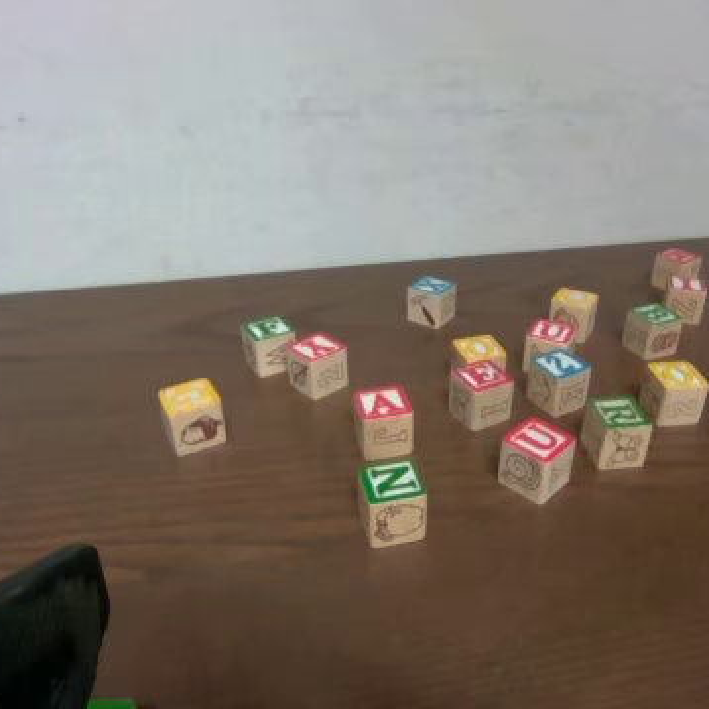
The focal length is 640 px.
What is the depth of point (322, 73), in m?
0.534
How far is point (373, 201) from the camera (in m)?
0.598
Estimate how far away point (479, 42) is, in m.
0.552
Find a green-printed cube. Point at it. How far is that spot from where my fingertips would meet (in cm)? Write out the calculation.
Where the fingertips would meet: at (410, 581), depth ≈ 9.5 cm
Green-printed cube: at (392, 483), depth ≈ 31.4 cm
Forward = object depth − fingertip depth = 31.4 − 9.5 = 21.9 cm
Right of the fingertips ≈ -1.1 cm
Down from the fingertips ≈ 2.9 cm
Straight-line distance = √(forward² + right² + down²) = √(21.9² + (-1.1)² + 2.9²) = 22.1 cm
